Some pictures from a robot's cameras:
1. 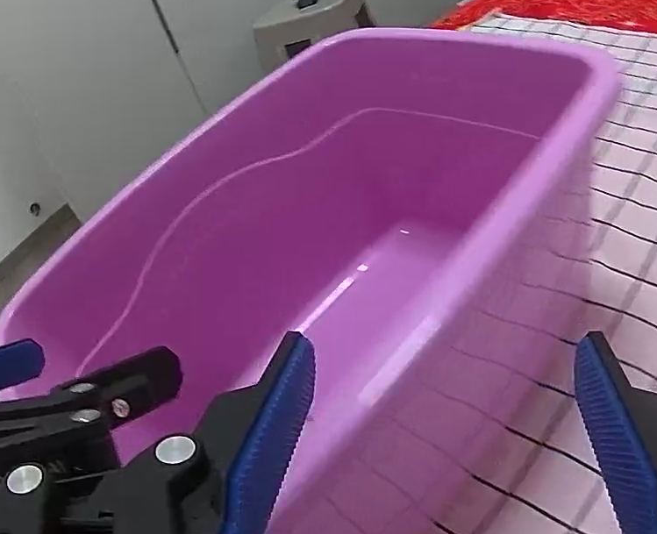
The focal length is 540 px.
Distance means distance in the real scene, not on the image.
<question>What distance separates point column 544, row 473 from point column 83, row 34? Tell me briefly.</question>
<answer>60.8 in</answer>
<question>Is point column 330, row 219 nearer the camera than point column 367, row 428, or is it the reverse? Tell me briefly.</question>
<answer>Point column 367, row 428, it seems.</answer>
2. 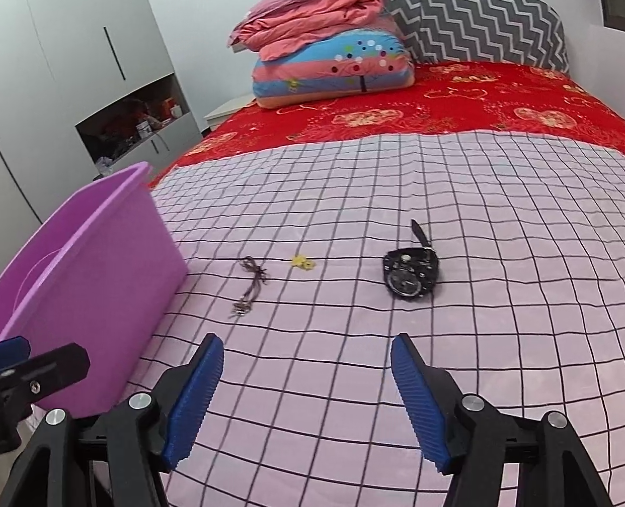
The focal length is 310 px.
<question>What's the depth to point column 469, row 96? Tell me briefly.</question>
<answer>35.1 in, roughly.</answer>
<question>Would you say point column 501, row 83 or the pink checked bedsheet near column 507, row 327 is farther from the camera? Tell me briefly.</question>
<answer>I'd go with point column 501, row 83.</answer>
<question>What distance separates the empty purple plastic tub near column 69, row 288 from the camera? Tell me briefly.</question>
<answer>The depth is 9.8 in.</answer>
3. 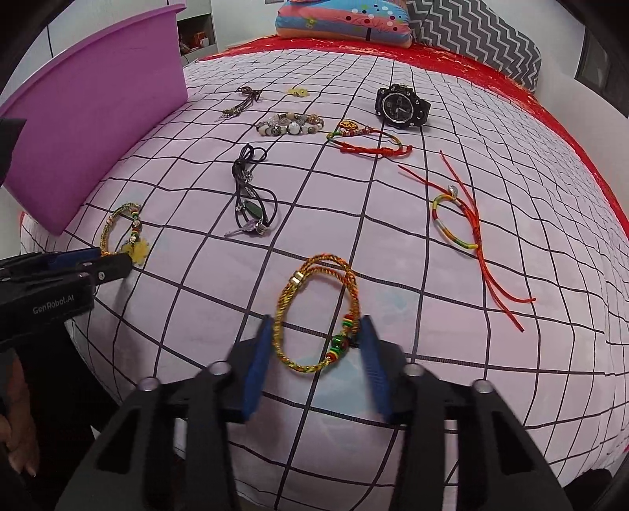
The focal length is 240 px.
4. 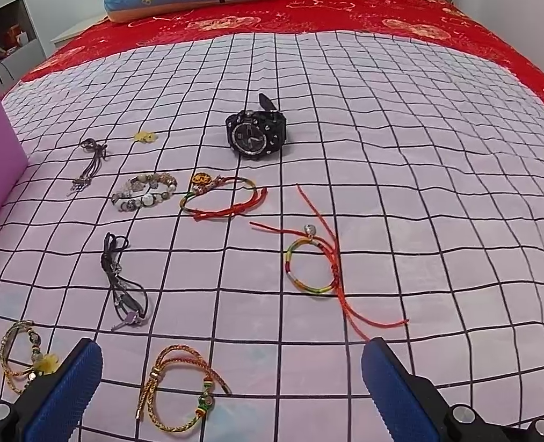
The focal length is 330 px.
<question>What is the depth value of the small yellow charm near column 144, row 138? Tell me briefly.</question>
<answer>That's 15.7 in.</answer>
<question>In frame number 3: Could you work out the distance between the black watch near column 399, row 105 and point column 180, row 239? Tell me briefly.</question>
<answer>About 10.4 in, straight-line.</answer>
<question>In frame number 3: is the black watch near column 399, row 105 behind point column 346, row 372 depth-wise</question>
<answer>yes</answer>
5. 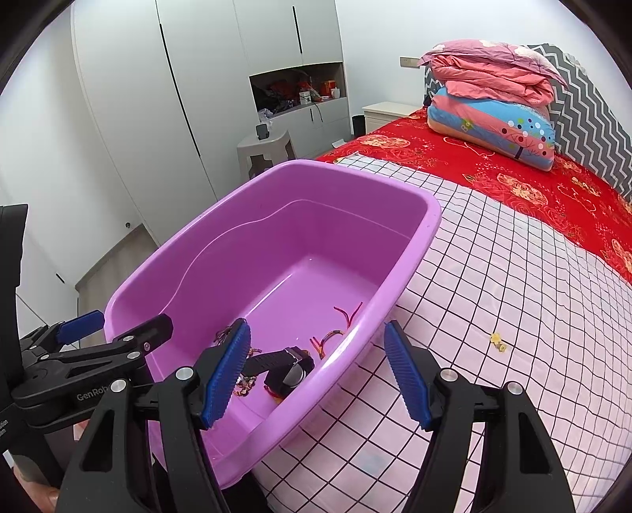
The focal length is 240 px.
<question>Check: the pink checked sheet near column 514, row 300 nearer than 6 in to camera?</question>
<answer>no</answer>
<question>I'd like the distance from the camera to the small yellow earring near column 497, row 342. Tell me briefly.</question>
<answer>Its depth is about 11.7 in.</answer>
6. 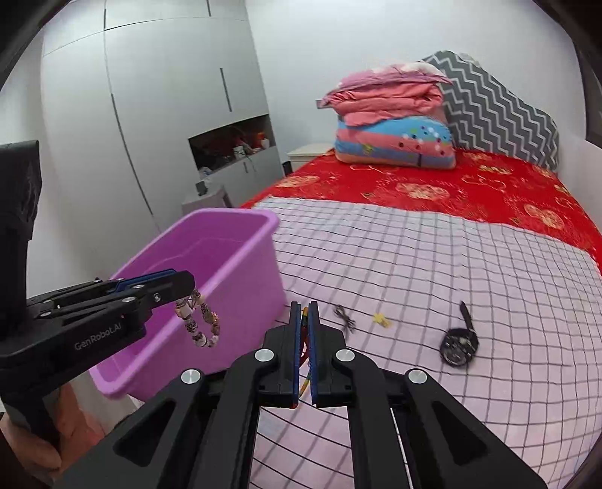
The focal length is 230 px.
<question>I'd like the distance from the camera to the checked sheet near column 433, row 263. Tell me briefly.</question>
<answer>18.7 in.</answer>
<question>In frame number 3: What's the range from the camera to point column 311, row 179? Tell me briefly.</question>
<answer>I'd say 6.8 in.</answer>
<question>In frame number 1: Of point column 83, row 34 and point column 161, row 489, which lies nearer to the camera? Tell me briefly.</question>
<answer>Point column 161, row 489 is nearer.</answer>
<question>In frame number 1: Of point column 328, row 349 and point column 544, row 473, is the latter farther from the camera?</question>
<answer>no</answer>
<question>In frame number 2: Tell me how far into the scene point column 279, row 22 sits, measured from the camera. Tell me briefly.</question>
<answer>I'd estimate 37.4 in.</answer>
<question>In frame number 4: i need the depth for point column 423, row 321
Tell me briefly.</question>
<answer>Its depth is about 8.7 in.</answer>
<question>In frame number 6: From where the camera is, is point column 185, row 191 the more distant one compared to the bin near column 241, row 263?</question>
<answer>yes</answer>
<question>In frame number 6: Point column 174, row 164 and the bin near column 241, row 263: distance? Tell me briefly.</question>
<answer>Close to 64.5 in.</answer>
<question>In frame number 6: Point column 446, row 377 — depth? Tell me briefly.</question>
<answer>Depth: 10.7 in.</answer>
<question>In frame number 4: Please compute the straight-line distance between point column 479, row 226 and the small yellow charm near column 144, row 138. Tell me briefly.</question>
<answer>I get 15.9 in.</answer>
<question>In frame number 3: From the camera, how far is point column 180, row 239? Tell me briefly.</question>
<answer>Roughly 5.9 in.</answer>
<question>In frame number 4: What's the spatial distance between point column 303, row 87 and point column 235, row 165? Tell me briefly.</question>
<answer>roughly 7.9 in</answer>
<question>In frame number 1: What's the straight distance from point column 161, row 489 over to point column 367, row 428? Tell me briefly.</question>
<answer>approx 3.9 in</answer>
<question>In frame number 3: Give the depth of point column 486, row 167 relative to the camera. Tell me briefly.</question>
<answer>I'd estimate 7.7 in.</answer>
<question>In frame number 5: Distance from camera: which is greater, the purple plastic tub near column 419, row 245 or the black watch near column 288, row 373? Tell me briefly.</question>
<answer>The black watch is more distant.</answer>
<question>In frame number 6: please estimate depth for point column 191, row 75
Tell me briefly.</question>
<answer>Roughly 50.2 in from the viewpoint.</answer>
